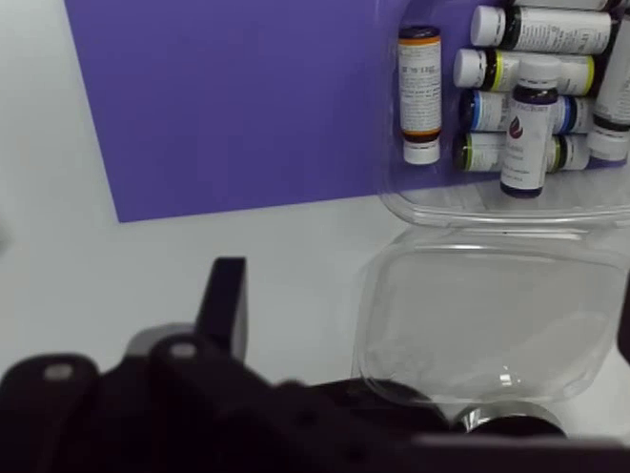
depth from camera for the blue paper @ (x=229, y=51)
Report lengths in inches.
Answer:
16.1 inches.
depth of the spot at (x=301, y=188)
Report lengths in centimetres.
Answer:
It's about 45.1 centimetres away.
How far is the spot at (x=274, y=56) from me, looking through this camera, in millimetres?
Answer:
Roughly 412 millimetres.
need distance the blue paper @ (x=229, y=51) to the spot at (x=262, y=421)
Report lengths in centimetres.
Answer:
I get 34.7 centimetres.
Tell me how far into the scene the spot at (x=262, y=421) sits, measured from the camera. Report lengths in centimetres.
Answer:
Maybe 9.1 centimetres.
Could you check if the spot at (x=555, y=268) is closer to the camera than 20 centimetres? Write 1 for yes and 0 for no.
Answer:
0
